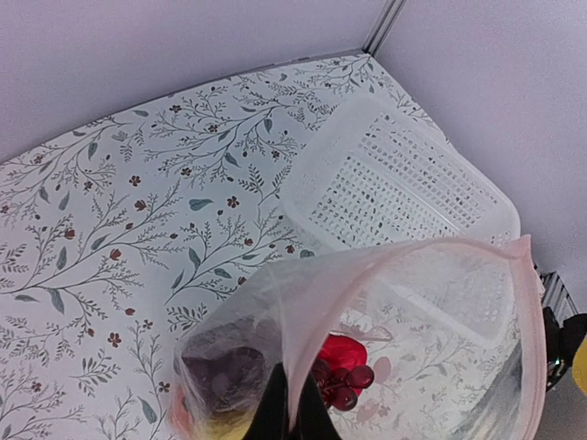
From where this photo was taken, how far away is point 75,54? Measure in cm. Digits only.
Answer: 30.9
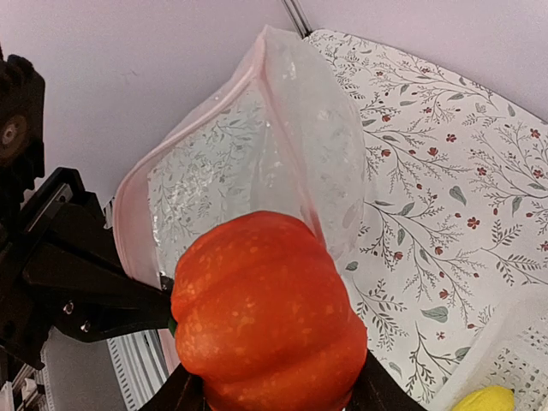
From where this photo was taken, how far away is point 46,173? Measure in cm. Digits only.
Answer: 58.3
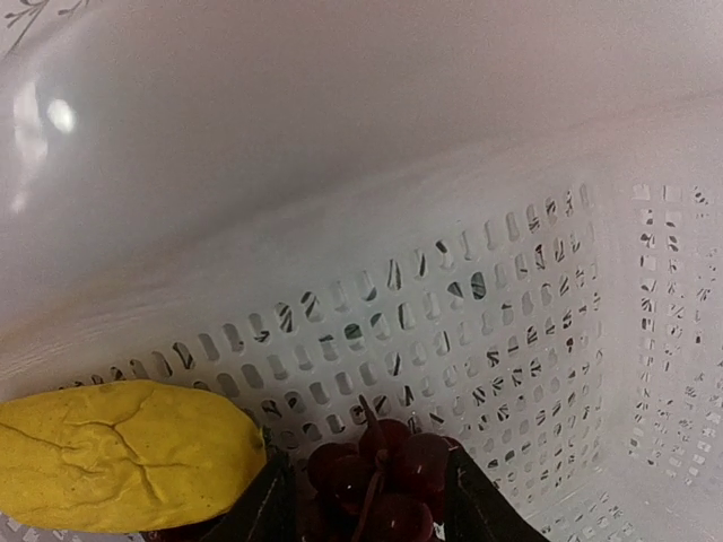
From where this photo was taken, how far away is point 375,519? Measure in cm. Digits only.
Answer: 9.3
